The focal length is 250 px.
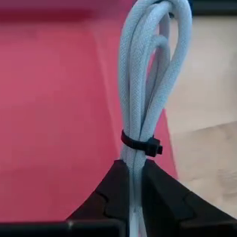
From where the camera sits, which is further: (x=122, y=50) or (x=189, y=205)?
(x=122, y=50)

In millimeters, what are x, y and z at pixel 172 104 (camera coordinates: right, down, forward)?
(52, -13, 238)

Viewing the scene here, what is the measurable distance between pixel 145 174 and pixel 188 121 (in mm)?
165

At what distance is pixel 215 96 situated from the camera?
25.9 centimetres

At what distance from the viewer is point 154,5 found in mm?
85

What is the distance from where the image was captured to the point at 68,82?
200 millimetres

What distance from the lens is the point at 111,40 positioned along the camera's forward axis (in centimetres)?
21.4

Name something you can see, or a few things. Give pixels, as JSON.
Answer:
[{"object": "black tie", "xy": [142, 145]}]

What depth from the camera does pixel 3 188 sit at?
173mm

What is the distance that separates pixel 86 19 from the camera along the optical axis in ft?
0.664

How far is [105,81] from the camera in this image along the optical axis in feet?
0.696

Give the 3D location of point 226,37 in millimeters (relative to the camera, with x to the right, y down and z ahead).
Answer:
(119, -89, 274)

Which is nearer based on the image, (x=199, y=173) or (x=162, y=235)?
(x=162, y=235)

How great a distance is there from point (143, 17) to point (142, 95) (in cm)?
2.7

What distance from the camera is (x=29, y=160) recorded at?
182 millimetres

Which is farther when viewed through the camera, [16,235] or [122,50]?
[122,50]

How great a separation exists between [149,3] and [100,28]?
0.432 ft

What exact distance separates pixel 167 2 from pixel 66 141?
0.136m
